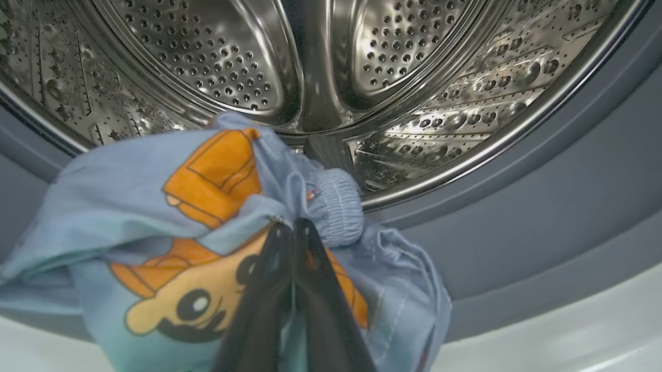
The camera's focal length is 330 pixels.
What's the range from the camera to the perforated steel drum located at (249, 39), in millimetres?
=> 406 millimetres
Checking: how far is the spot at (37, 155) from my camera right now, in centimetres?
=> 14.2 centimetres
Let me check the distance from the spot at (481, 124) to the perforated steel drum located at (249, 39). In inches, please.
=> 11.6 inches
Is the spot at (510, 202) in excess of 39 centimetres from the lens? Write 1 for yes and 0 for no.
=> 0
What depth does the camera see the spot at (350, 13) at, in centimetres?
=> 38.9 centimetres
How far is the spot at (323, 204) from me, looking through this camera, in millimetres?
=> 130 millimetres
